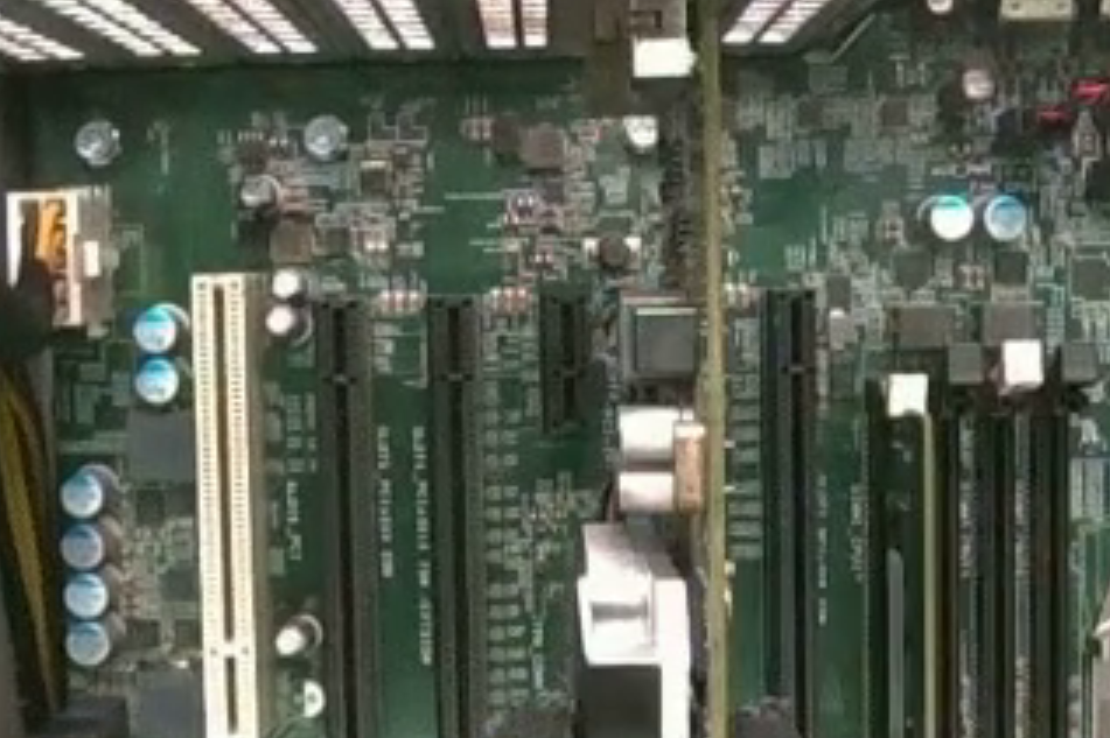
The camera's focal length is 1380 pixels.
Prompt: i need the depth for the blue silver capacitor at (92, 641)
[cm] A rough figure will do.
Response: 25 cm

